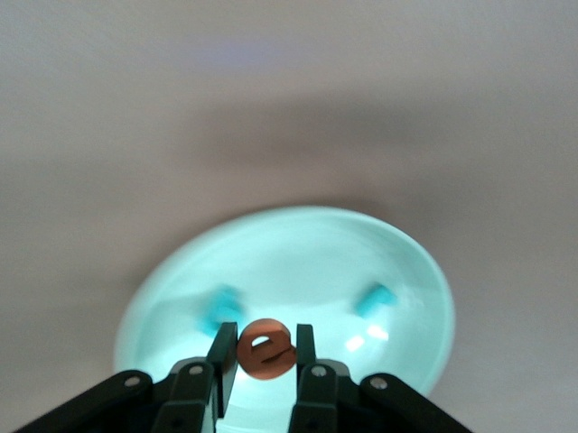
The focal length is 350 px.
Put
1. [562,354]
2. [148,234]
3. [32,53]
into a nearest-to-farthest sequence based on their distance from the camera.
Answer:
[32,53]
[148,234]
[562,354]

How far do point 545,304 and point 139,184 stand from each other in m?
0.30

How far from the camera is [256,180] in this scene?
0.19 m

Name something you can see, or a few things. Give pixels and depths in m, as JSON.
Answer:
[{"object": "green plate", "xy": [299, 262], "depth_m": 0.207}]

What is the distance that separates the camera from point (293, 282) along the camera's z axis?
0.21 m

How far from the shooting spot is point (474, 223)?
227mm

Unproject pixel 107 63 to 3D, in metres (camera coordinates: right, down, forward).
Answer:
(-0.084, -0.070, 0.158)

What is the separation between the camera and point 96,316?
20.2cm

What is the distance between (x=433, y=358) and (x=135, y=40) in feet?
0.83

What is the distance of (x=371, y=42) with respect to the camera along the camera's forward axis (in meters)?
0.17

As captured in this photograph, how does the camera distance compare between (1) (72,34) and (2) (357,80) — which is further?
(2) (357,80)

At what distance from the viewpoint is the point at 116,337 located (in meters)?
0.21

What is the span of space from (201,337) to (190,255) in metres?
0.06

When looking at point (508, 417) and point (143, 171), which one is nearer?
point (143, 171)

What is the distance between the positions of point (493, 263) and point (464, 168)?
0.258ft

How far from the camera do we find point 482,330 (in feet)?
0.87

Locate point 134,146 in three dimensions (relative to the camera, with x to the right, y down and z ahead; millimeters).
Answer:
(-78, -35, 172)

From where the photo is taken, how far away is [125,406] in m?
0.10
